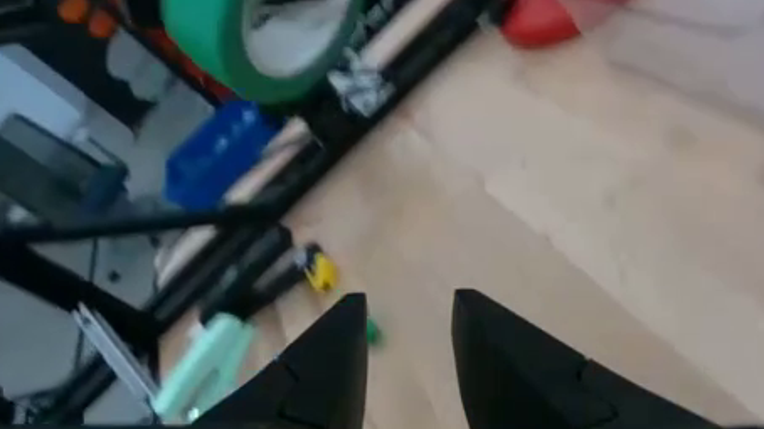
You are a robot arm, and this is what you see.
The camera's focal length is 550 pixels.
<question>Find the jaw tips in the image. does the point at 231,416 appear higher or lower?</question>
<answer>The point at 231,416 is lower in the image.</answer>
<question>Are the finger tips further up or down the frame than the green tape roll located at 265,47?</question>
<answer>In the frame, the finger tips appear further down.</answer>
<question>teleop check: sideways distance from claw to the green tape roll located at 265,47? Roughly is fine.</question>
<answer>The lateral move that lines the hand up with the green tape roll located at 265,47 is 4 cm to the left.</answer>
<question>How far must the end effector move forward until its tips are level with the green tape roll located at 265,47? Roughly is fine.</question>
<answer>The fingertips would draw even with the green tape roll located at 265,47 after a forward move of 7 cm.</answer>
